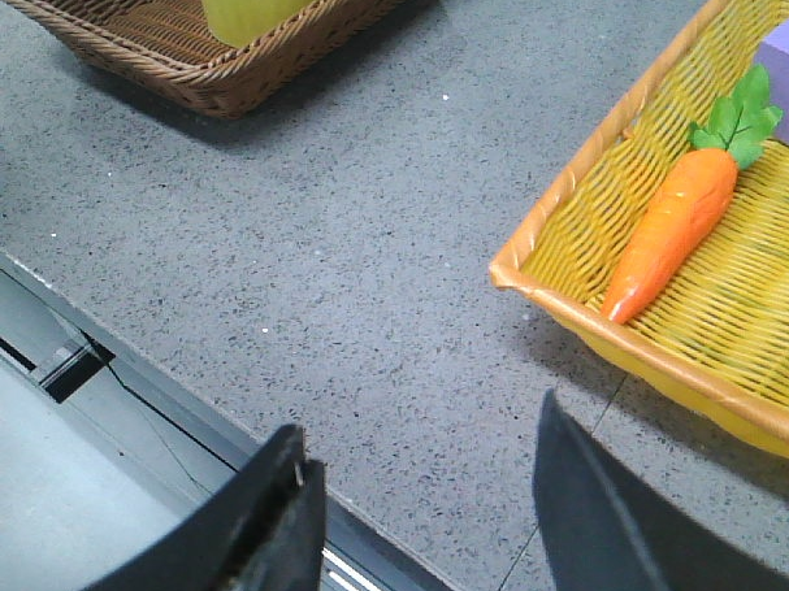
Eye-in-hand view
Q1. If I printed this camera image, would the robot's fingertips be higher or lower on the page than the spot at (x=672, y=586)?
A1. higher

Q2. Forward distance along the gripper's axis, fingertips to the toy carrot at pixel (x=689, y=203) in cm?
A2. 25.7 cm

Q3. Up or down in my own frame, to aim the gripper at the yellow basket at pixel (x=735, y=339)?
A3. down

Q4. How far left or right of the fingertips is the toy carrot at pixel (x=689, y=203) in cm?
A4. right by 15.0 cm

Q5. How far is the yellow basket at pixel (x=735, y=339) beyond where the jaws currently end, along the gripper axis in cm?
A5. 21.4 cm

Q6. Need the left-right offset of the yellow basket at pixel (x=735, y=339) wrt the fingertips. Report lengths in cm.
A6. right by 16.6 cm

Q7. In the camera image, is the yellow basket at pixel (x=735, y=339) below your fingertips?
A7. no

